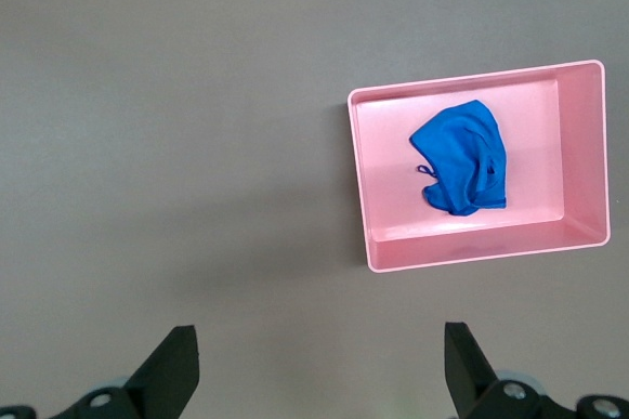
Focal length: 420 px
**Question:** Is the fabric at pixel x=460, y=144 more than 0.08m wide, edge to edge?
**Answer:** Yes

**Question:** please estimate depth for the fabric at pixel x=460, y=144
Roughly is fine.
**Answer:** Roughly 0.60m

